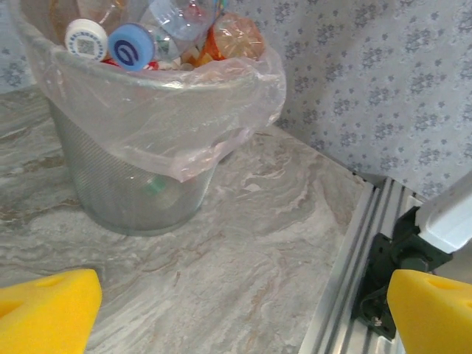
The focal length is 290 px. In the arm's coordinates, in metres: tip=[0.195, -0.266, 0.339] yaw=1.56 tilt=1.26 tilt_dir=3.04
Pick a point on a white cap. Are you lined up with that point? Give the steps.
White cap: at (85, 38)
Spot straight below the gripper: below the picture
Gap right in the picture ≈ -0.123 m
Gap up in the picture ≈ 0.193 m
Picture right, in the arm's axes = (cos(yaw), sin(yaw)) = (cos(1.56), sin(1.56)) = (0.011, 1.000)
Picture up, in the arm's axes = (-sin(yaw), cos(yaw)) = (-1.000, 0.011)
Move = gap right * picture right + gap up * picture up = -0.123 * (0.011, 1.000) + 0.193 * (-1.000, 0.011) = (-0.194, -0.121) m
Goal = tip + move = (0.195, -0.266) + (-0.194, -0.121) = (0.001, -0.387) m
Length of the move = sqrt((-0.194)^2 + (-0.121)^2) = 0.229 m
Lined up (within 0.02 m)? 0.229 >= 0.02, so no
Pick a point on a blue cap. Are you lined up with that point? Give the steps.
Blue cap: at (131, 46)
Spot straight below the gripper: below the picture
Gap right in the picture ≈ -0.084 m
Gap up in the picture ≈ 0.178 m
Picture right, in the arm's axes = (cos(yaw), sin(yaw)) = (cos(1.56), sin(1.56)) = (0.011, 1.000)
Picture up, in the arm's axes = (-sin(yaw), cos(yaw)) = (-1.000, 0.011)
Move = gap right * picture right + gap up * picture up = -0.084 * (0.011, 1.000) + 0.178 * (-1.000, 0.011) = (-0.179, -0.082) m
Goal = tip + move = (0.195, -0.266) + (-0.179, -0.082) = (0.016, -0.348) m
Length of the move = sqrt((-0.179)^2 + (-0.082)^2) = 0.197 m
Lined up (within 0.02 m)? 0.197 >= 0.02, so no
